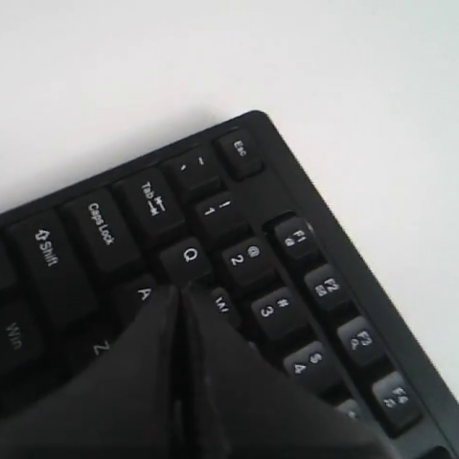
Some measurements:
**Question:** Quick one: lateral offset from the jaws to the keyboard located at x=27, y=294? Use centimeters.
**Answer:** Estimate: 4.6 cm left.

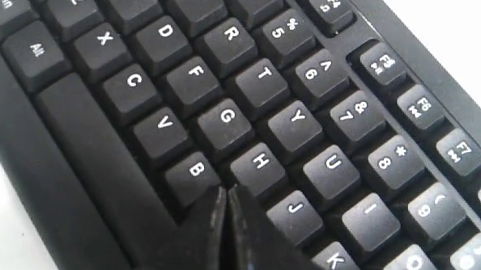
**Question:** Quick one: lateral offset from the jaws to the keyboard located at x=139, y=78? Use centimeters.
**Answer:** Estimate: 2.9 cm left.

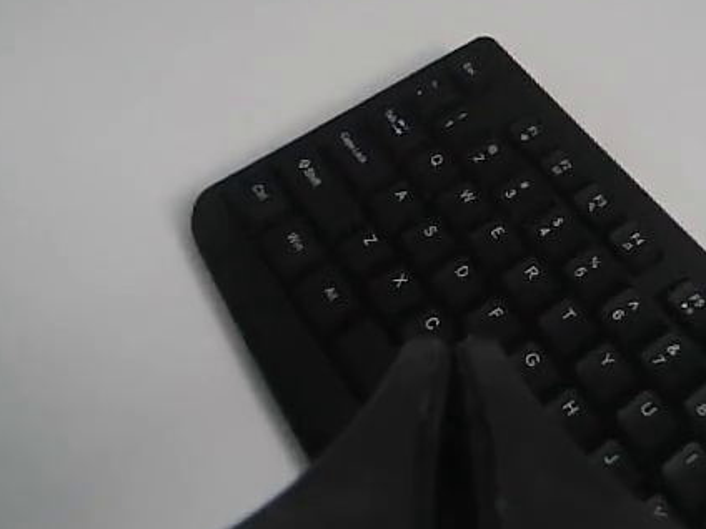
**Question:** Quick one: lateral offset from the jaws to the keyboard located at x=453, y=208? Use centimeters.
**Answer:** Estimate: 0.5 cm right.

